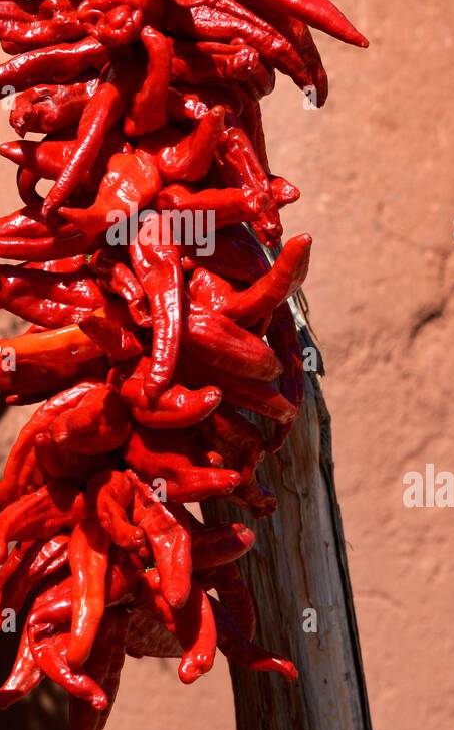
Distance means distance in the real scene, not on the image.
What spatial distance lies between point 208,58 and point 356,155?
7.93 ft

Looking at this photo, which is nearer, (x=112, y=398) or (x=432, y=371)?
(x=112, y=398)

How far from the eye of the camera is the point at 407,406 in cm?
362

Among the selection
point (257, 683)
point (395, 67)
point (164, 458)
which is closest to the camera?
point (164, 458)

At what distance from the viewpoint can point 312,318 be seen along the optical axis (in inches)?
138

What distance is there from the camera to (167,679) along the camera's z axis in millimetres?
3762

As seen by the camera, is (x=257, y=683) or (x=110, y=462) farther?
(x=257, y=683)

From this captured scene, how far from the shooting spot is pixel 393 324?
3612mm

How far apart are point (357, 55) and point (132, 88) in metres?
2.54

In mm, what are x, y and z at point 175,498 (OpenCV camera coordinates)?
(-41, 106, 1178)

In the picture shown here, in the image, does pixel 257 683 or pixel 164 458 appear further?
pixel 257 683

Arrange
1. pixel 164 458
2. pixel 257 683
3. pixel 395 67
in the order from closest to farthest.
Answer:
pixel 164 458 < pixel 257 683 < pixel 395 67

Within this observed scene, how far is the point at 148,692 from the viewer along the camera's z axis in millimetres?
3762

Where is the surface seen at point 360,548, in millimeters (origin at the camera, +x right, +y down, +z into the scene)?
(324, 447, 3649)

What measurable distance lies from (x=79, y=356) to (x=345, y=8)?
257 centimetres

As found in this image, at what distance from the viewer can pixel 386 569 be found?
12.0 feet

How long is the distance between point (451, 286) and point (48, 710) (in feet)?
4.99

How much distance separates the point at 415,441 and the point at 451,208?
0.58 meters

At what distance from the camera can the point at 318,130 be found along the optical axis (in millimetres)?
3582

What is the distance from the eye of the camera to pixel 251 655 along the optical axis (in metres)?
1.32

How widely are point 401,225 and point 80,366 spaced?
8.15 ft

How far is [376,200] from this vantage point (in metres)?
3.61

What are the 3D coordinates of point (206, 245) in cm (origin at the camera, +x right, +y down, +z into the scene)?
(-2, -10, 119)
